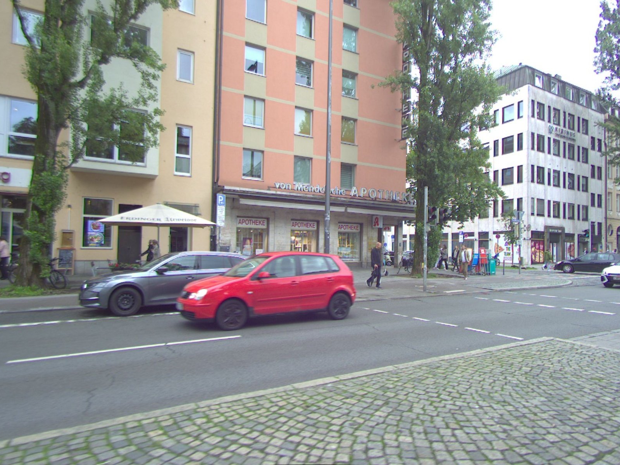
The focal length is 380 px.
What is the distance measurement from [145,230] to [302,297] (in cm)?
1361

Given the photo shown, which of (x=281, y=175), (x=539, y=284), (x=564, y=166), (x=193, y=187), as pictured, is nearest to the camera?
(x=539, y=284)

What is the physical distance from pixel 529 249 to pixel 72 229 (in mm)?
40332

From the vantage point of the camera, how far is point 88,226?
1795 cm

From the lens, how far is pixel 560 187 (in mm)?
42599

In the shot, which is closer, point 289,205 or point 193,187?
point 193,187

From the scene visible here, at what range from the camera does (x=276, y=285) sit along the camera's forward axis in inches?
300

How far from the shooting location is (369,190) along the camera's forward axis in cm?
2341

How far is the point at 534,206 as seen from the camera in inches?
1572

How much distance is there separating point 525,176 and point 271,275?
39692 mm

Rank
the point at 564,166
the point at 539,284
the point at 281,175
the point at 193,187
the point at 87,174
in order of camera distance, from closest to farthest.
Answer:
the point at 539,284, the point at 87,174, the point at 193,187, the point at 281,175, the point at 564,166

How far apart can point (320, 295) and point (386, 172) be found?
63.3ft

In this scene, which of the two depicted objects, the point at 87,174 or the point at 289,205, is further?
the point at 289,205

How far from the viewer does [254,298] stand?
7.37 m

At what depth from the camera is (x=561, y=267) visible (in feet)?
86.9

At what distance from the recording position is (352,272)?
28.5ft

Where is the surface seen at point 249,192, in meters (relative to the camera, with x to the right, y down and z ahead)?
(-3.11, -2.01, 19.75)

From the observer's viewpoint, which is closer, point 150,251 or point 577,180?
point 150,251

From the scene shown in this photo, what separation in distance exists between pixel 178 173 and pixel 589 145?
49351 mm

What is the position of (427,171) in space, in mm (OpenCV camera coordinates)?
(6024, -3026, 19539)

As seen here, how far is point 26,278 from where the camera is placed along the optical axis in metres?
12.0

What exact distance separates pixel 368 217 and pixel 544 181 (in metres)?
26.9

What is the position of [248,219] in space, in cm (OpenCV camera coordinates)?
(-350, -70, 2182)
